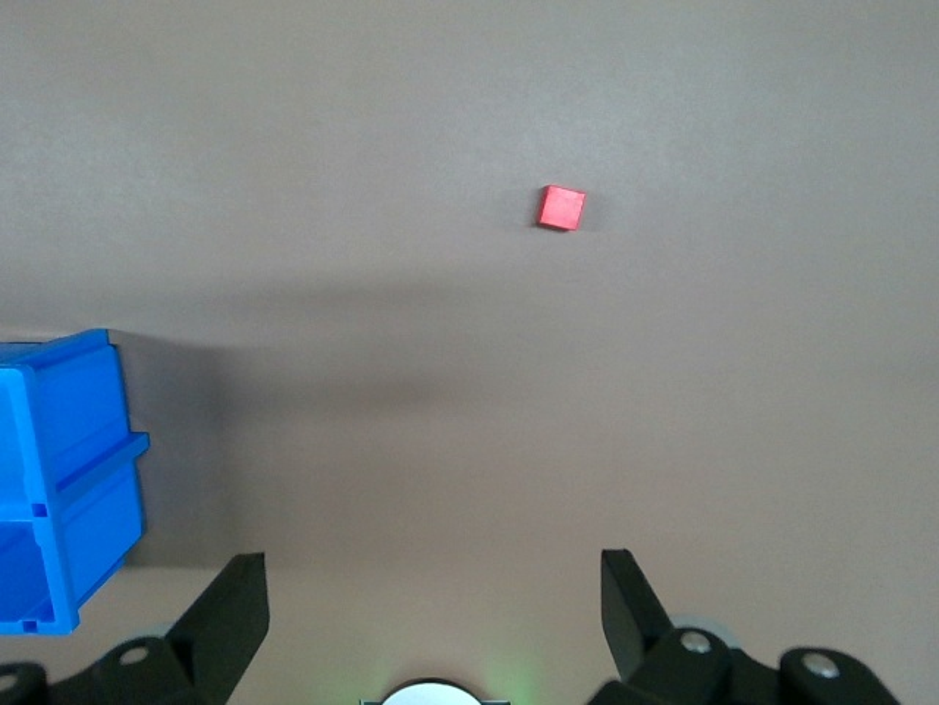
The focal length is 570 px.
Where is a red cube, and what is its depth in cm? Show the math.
Location: (562, 206)
Edges: (556, 228), (566, 188)
Apparent size = √((566 − 556)² + (228 − 188)²) = 41 px
Physical size ≈ 3.7 cm
Distance = focal length × physical size ÷ apparent size = 570 × 3.7 ÷ 41 = 51.4 cm
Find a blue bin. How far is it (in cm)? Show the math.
Location: (69, 447)
Edges: (74, 337), (74, 629)
Apparent size = 629 − 337 = 292 px
Physical size ≈ 26.5 cm
Distance = focal length × physical size ÷ apparent size = 570 × 26.5 ÷ 292 = 51.7 cm
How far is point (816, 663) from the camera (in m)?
0.095
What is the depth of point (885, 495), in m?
0.618
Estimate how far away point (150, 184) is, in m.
0.549
